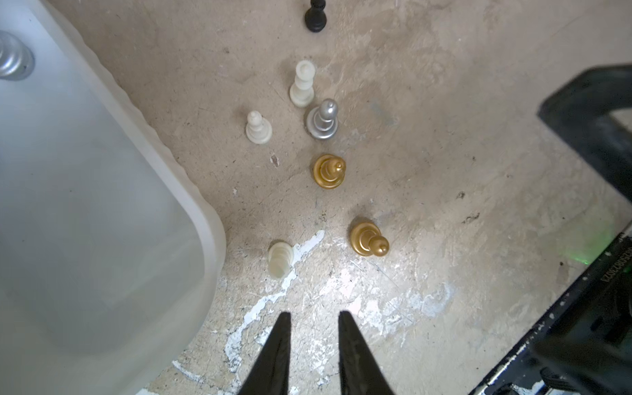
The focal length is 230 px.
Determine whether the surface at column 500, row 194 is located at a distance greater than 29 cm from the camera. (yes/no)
No

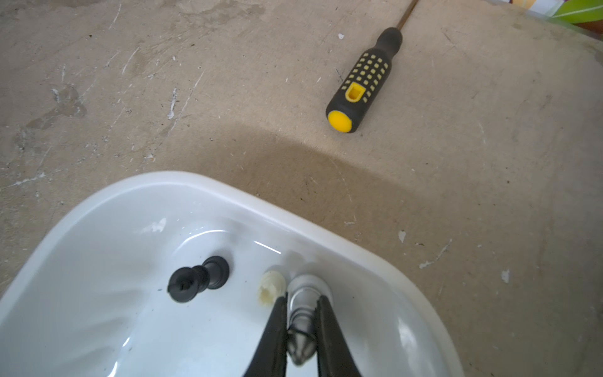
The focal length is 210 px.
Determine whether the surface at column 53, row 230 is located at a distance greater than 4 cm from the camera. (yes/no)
Yes

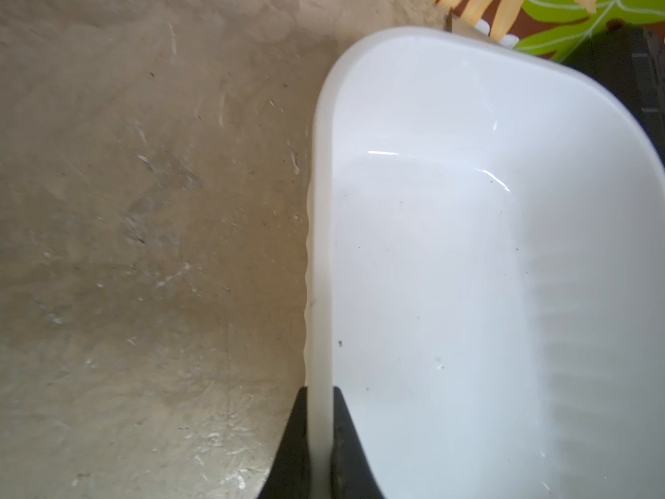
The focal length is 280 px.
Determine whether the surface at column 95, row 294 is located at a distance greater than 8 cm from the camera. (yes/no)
Yes

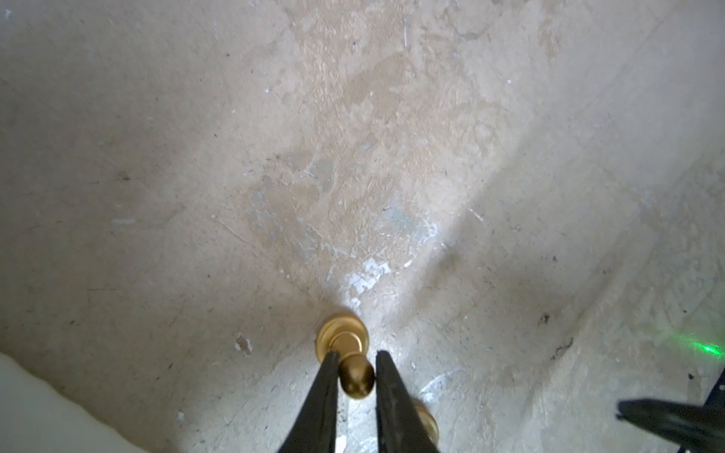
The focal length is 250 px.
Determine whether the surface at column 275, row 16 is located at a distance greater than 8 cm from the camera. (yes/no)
Yes

